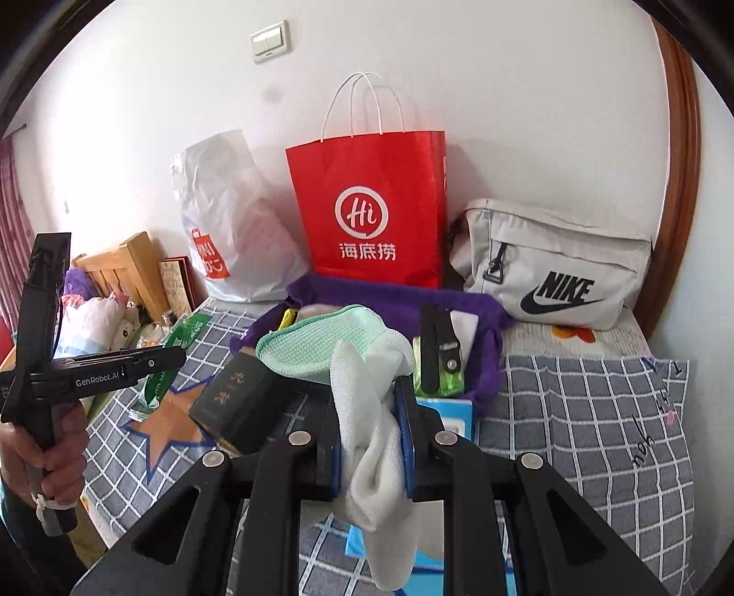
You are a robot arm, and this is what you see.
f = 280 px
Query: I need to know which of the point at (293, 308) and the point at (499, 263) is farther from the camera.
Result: The point at (293, 308).
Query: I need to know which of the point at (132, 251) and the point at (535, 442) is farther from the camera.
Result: The point at (132, 251).
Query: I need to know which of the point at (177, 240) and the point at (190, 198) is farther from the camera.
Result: The point at (177, 240).
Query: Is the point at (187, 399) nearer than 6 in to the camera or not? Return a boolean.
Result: False
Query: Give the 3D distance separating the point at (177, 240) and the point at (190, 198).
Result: 19.1 in.
